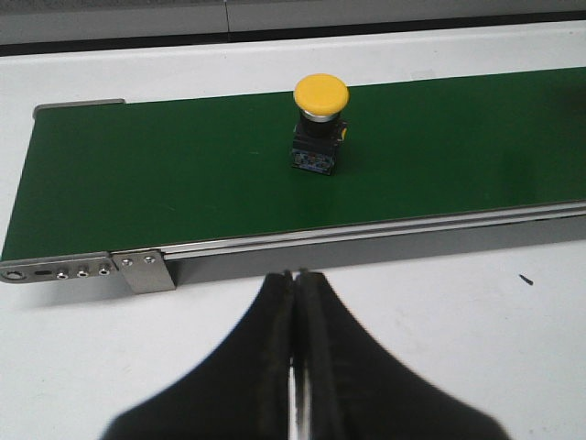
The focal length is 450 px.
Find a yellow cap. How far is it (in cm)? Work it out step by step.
Pixel: (320, 93)
Endpoints: (294, 94), (348, 94)
Size in the image = 348 − 294 = 54 px
Real size ≈ 3.6 cm
Distance = focal length × real size ÷ size in the image = 450 × 3.6 ÷ 54 = 30.0 cm
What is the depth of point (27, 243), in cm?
32.1
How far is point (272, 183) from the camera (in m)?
0.355
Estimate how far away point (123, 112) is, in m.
0.395
